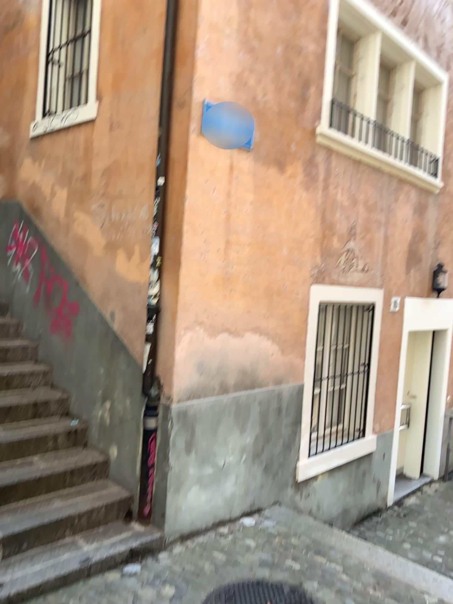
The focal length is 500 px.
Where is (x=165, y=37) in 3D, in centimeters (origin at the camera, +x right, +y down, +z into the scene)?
(-42, -179, 342)

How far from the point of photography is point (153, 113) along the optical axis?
3.59 meters

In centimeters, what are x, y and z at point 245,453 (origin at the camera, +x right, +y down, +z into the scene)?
(14, 120, 394)

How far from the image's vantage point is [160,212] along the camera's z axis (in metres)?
3.46

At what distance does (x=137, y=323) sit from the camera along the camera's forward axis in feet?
11.8

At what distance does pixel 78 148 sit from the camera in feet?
13.8

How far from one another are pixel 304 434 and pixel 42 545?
234cm

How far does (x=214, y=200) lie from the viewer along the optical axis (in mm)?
3529

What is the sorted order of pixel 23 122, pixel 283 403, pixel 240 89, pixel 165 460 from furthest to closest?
pixel 23 122 > pixel 283 403 > pixel 240 89 > pixel 165 460

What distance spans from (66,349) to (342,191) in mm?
2842

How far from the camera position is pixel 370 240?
4992 mm

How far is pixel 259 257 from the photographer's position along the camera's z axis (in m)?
3.89

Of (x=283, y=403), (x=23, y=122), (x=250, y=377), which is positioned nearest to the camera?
(x=250, y=377)

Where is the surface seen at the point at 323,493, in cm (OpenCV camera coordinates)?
(93, 188, 489)

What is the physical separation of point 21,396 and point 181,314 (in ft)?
4.96

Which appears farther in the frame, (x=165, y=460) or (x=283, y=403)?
(x=283, y=403)

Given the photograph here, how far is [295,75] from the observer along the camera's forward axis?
4027mm

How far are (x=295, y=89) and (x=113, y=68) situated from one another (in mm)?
1439

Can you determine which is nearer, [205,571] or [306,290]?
[205,571]

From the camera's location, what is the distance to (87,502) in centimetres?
327

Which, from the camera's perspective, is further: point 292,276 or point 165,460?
point 292,276

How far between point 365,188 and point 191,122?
2232 mm

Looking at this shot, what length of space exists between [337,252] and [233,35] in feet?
6.83
